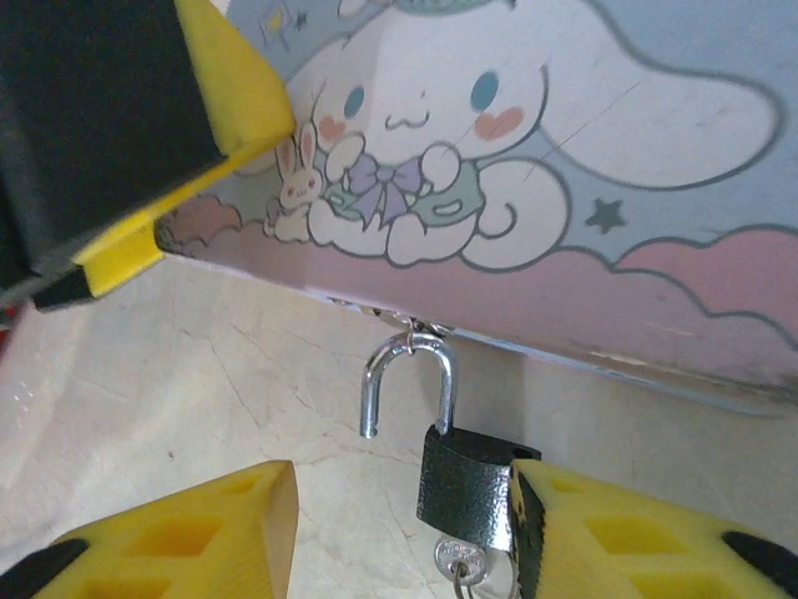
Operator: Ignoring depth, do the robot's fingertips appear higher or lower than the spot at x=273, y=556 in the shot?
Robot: The robot's fingertips are higher in the shot.
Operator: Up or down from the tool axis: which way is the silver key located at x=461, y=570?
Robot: You'd move down.
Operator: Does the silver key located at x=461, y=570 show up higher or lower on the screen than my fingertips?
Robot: In the shot, the silver key located at x=461, y=570 appears lower than the fingertips.
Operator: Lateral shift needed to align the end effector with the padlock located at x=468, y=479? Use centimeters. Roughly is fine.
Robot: My estimate is 2 centimeters right.
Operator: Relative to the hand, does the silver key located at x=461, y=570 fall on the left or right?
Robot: It's right for the silver key located at x=461, y=570.
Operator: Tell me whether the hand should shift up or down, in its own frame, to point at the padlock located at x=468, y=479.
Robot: Shift down.
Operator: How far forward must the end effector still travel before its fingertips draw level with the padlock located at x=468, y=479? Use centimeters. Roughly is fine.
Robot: 3 centimeters ahead.
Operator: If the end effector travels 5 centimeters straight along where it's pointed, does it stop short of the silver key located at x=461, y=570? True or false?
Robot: False.
